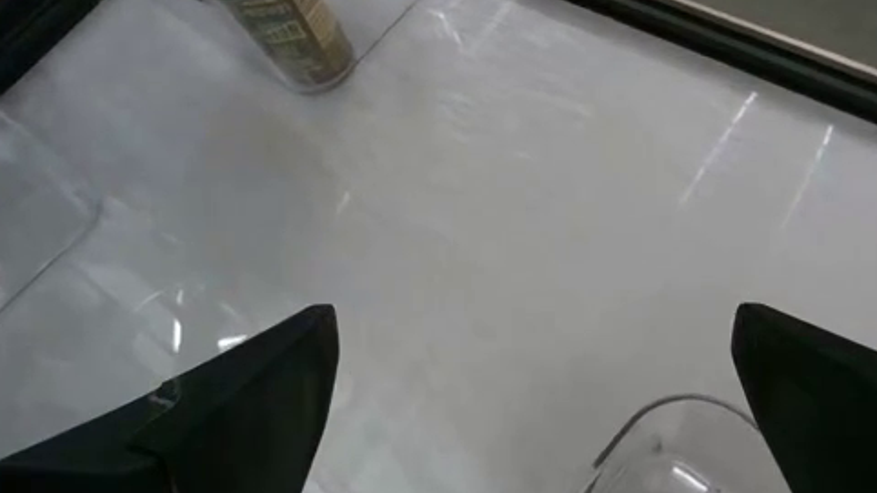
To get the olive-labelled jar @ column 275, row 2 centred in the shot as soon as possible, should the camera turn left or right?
left

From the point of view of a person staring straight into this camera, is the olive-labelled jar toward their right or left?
right

